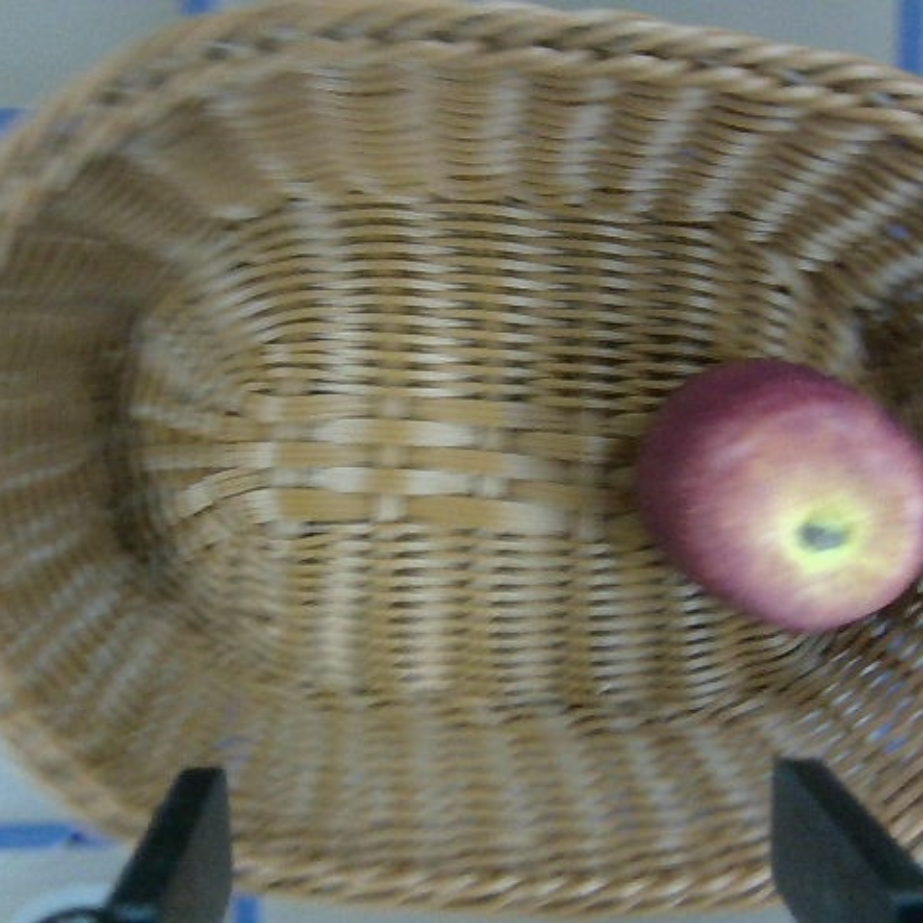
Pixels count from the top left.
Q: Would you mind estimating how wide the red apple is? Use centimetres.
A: 8.1 cm.
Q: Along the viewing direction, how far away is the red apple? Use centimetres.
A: 23.6 cm.
